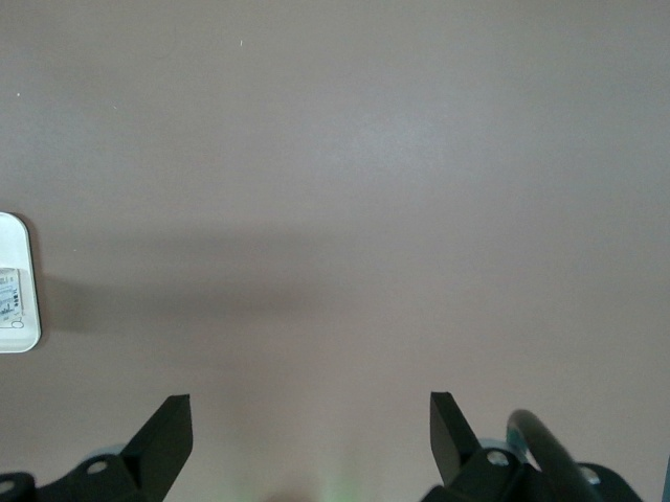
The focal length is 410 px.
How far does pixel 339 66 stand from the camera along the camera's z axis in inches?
22.71

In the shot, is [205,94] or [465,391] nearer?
[205,94]

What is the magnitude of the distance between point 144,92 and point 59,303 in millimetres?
354

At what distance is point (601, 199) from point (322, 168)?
0.431 metres

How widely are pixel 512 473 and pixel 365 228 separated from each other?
1.723 feet

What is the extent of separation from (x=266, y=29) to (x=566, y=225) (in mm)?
535

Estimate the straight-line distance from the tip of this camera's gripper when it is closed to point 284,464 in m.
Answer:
0.614

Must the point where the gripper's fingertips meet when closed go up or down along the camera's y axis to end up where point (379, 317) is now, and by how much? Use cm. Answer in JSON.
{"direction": "down", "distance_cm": 4.4}

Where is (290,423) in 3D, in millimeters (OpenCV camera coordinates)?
(-79, 286, 677)

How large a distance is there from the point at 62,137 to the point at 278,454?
60.4cm

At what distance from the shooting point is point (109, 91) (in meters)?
0.576

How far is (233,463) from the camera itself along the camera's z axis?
689 millimetres

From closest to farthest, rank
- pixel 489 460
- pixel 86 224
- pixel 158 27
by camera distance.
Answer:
pixel 489 460, pixel 158 27, pixel 86 224

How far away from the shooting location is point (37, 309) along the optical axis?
626 millimetres

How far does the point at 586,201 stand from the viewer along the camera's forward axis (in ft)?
2.034

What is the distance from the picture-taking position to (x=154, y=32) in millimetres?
563

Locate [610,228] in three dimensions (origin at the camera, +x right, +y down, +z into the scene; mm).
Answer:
(428, -38, 628)

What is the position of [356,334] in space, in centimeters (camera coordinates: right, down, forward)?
(3.0, 13.1, 65.1)

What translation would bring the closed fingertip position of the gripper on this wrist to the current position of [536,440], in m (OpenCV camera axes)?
(0.114, 0.038, 0.044)

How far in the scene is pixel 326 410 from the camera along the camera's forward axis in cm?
67.4

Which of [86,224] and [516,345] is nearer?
[86,224]

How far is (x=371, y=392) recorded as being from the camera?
67.0 centimetres

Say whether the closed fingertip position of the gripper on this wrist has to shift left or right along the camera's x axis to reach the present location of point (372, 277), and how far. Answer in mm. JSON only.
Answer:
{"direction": "right", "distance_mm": 65}

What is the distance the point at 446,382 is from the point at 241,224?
42.0cm

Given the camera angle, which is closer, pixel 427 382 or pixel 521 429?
pixel 521 429

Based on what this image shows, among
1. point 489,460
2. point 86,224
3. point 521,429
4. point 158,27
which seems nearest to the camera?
point 489,460

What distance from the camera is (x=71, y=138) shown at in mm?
587
